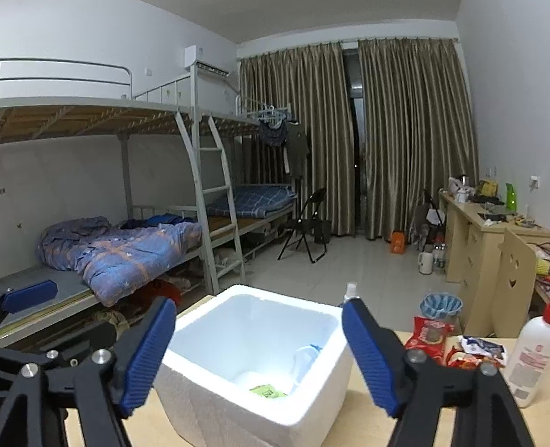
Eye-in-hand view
1. Which lies at a shorter distance from the camera: the spot at pixel column 323, row 264 or the spot at pixel column 320, row 176? Reply in plain English.
The spot at pixel column 323, row 264 is closer to the camera.
2. Which lies at a shorter distance from the camera: the spot at pixel column 240, row 256 or the spot at pixel column 270, row 158? Reply in plain English.
The spot at pixel column 240, row 256 is closer to the camera.
3. Which lies at a shorter distance from the camera: the spot at pixel column 463, row 190 or the spot at pixel column 304, row 94? Reply in plain English.
The spot at pixel column 463, row 190 is closer to the camera.
4. Give me the range from the camera to the spot at pixel column 286, row 99. Measure in meters. Reply in plain English.
The depth is 3.63 metres.
